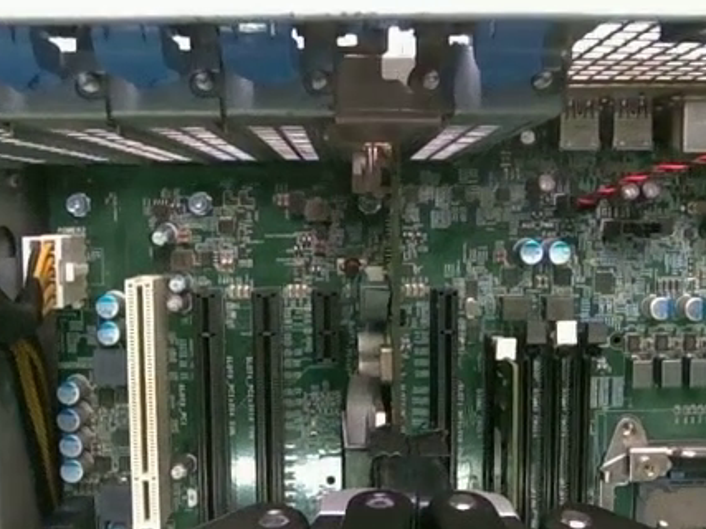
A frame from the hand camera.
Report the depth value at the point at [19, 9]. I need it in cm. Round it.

8 cm

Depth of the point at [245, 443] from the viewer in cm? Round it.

23 cm

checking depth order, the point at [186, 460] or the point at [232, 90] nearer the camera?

the point at [232, 90]

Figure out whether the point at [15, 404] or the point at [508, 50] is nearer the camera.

the point at [508, 50]

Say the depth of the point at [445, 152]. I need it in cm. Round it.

19 cm

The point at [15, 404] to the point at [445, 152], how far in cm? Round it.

16 cm

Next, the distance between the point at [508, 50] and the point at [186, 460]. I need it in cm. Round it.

18 cm

